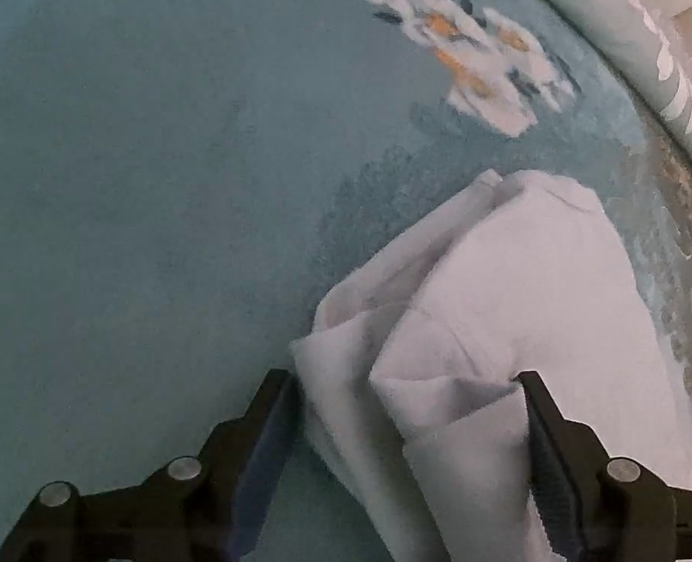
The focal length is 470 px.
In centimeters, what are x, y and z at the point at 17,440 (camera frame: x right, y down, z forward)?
(-7.8, 3.8, 8.5)

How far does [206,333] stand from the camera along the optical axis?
0.395ft

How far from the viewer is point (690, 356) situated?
29.0 cm

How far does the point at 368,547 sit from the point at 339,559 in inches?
0.41

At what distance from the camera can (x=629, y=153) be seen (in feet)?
1.12

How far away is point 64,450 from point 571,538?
10.8 cm

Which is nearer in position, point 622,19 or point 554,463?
point 554,463

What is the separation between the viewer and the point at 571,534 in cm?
6.4

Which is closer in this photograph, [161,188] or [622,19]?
[161,188]

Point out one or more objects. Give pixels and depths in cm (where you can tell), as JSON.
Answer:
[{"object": "teal floral bedspread", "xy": [51, 194], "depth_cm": 10.6}, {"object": "pale lilac-white garment", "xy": [512, 330]}]

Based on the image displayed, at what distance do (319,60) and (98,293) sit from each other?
0.13m

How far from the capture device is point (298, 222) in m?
0.15

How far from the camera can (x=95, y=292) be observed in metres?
0.11

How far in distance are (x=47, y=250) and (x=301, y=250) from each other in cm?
7.7

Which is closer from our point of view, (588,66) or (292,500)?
(292,500)

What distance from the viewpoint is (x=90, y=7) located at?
124 millimetres

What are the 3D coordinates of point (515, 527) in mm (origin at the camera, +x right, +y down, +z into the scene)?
(36, 56, 89)

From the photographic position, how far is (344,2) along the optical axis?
0.20m
